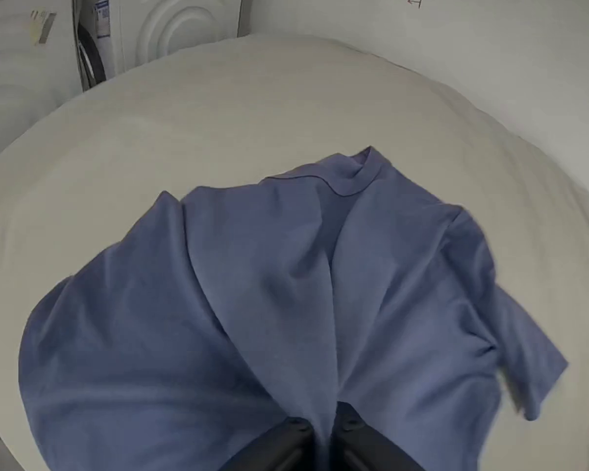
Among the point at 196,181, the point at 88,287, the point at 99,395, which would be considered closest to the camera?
the point at 99,395

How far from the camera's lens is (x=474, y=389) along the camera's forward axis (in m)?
0.155

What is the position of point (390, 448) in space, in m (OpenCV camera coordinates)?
(0.027, 0.061, 0.060)

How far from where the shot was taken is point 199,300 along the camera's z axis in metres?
0.165

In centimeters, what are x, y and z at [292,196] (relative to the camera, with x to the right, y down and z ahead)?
(-0.2, -3.4, 23.7)

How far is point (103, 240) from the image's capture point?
0.699 feet

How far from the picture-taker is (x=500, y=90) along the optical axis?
70.8 cm

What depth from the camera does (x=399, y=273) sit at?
20.0 cm

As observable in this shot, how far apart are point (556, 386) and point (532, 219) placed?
0.273m

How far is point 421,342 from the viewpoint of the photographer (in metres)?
0.171

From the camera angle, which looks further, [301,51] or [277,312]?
[301,51]

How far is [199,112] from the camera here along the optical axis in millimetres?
363

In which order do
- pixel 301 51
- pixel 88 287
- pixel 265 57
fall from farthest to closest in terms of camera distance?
1. pixel 301 51
2. pixel 265 57
3. pixel 88 287

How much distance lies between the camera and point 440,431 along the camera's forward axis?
0.445 feet

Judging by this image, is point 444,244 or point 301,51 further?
point 301,51

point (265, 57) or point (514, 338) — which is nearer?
point (514, 338)

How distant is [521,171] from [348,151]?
42.3 centimetres

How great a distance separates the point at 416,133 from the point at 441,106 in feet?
0.864

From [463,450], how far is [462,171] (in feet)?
1.226

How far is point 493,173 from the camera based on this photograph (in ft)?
1.300

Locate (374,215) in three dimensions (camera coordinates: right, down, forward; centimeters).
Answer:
(6.9, -1.8, 23.7)

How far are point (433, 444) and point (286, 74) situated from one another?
0.602 metres

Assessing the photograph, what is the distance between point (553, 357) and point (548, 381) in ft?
0.092
